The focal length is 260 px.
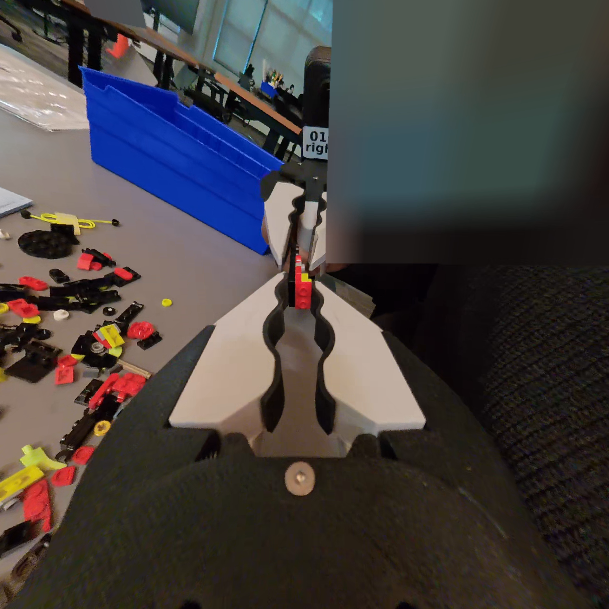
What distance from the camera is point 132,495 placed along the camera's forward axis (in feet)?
0.167

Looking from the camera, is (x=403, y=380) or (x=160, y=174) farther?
(x=160, y=174)

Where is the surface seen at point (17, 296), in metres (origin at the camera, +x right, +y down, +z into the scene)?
(-0.196, -0.006, 0.175)

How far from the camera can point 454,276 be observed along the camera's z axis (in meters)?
0.249

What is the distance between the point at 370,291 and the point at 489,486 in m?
0.379

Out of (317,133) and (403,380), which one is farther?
(317,133)

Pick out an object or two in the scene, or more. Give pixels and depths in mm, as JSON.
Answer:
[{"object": "grey table", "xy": [197, 263], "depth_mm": 309}]

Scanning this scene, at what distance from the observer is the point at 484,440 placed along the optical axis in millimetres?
61

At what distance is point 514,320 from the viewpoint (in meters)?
0.165

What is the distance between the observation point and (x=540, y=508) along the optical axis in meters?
0.112

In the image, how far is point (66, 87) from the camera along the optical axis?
0.493m

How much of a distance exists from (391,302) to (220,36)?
22.683ft

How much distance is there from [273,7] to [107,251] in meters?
6.792

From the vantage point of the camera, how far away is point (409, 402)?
0.069 metres

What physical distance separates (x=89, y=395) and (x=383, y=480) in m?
0.182

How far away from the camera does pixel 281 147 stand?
7.784 ft

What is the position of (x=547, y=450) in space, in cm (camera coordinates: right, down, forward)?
(11.3, 6.8, 11.9)

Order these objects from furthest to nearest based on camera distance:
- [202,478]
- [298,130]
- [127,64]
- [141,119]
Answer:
[127,64] → [298,130] → [141,119] → [202,478]
